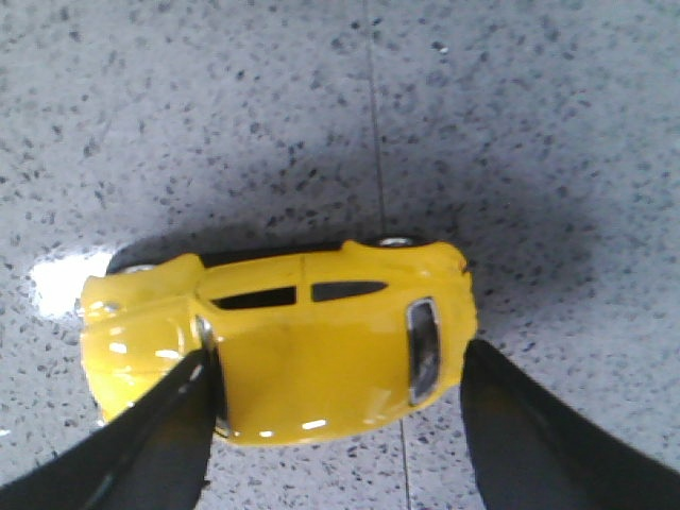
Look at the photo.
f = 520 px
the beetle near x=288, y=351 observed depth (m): 0.110
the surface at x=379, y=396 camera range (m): 0.112
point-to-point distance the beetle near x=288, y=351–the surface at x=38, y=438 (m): 0.097
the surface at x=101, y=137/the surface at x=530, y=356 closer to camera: surface at x=101, y=137
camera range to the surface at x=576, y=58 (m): 0.144
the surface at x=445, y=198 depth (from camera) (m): 0.150
